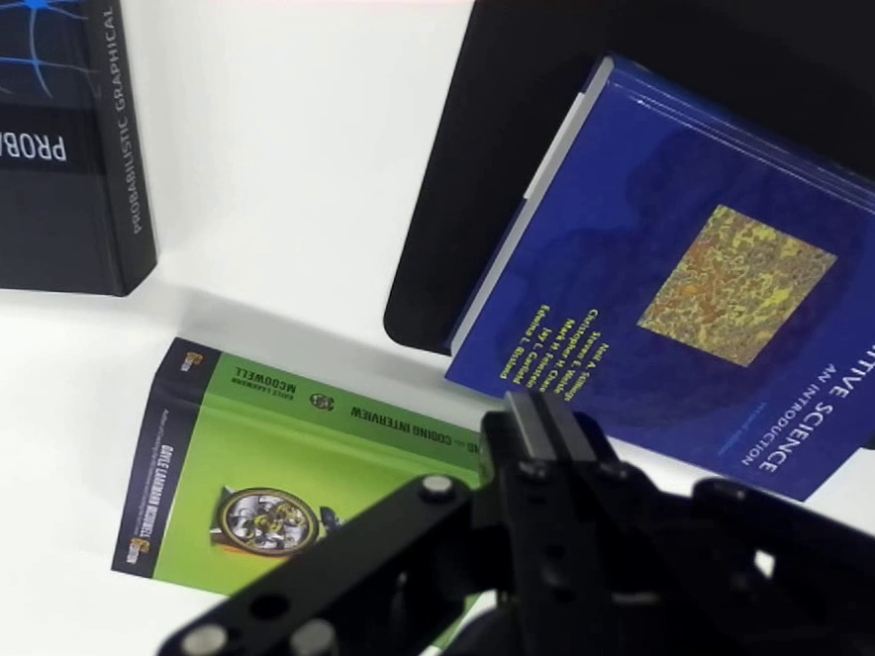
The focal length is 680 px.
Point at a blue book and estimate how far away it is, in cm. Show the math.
Location: (727, 295)
Edge pixels: (669, 454), (816, 158)
Size in pixels = sqrt((816 - 669)^2 + (454 - 158)^2) = 330 px
True size: about 18.4 cm
Depth = focal length * true size / size in pixels = 680 * 18.4 / 330 = 37.9 cm
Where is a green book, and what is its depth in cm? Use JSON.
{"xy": [274, 451], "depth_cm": 41.6}
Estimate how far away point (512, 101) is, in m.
0.346
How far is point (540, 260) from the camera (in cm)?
35.0
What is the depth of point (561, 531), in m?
0.102
